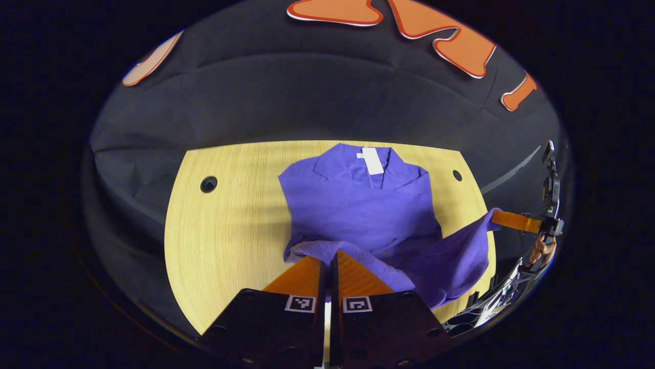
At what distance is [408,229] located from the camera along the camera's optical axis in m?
0.358

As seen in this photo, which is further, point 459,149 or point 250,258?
point 459,149

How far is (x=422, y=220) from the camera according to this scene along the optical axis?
372 mm

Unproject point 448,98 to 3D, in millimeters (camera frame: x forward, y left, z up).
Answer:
(265, -308, 259)

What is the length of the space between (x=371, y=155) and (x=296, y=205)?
0.268 m

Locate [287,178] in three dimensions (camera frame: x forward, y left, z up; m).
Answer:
(0.394, 0.096, 0.030)

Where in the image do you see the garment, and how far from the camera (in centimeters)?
(358,205), 37.6 centimeters

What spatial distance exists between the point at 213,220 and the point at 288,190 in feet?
0.686

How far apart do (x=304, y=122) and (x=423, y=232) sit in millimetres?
440

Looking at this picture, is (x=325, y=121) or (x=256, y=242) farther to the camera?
(x=325, y=121)

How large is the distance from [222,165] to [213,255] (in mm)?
278

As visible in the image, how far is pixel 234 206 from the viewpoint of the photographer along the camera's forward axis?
0.344 m

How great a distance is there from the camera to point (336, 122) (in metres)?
0.387

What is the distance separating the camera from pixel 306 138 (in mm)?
451

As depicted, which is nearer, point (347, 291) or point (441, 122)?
point (347, 291)

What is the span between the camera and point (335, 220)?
1.164 ft

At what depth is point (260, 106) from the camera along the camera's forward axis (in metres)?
0.298

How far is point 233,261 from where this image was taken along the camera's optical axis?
0.284 metres
